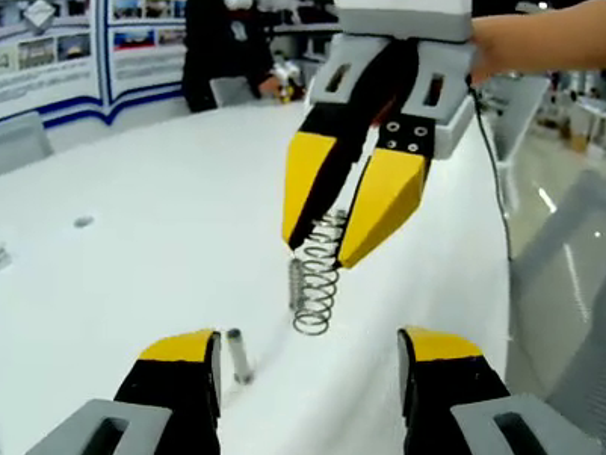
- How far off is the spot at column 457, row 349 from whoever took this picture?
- 8.6 cm.
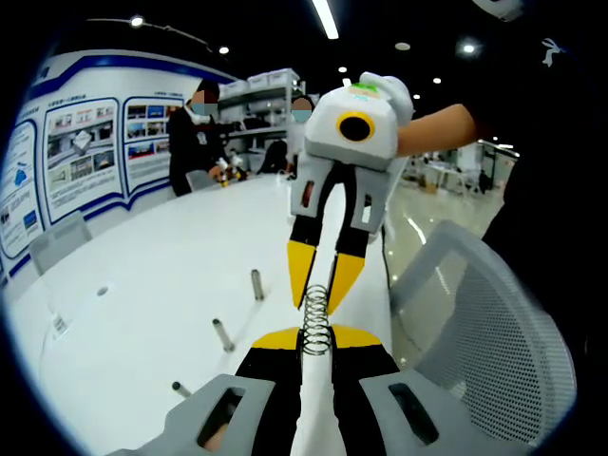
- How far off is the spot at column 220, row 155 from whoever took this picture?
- 141.2 cm.
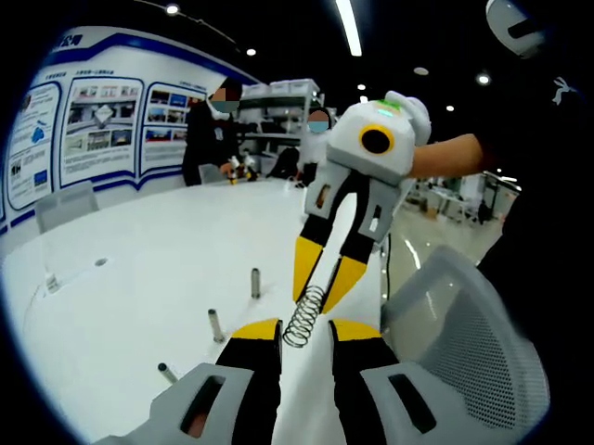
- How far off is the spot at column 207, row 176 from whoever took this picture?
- 134.1 cm.
